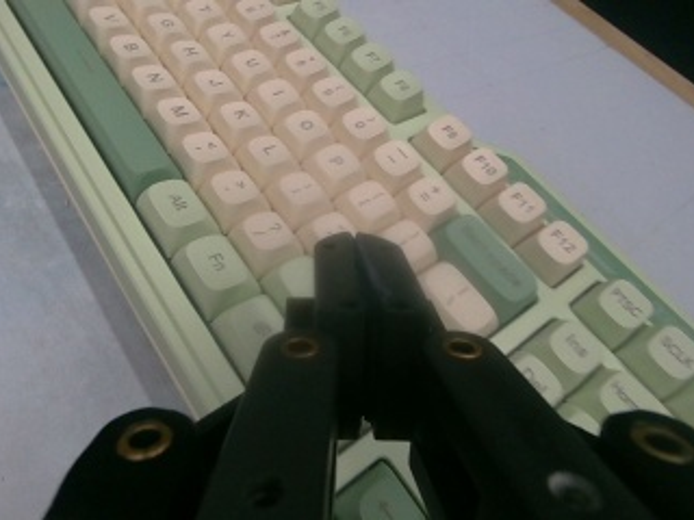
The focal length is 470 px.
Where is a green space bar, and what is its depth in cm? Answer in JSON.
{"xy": [135, 157], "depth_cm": 14.6}
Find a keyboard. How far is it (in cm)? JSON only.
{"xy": [243, 133], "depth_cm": 16.2}
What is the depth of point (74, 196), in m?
0.155
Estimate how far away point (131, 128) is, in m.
0.153
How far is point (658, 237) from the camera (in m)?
0.237
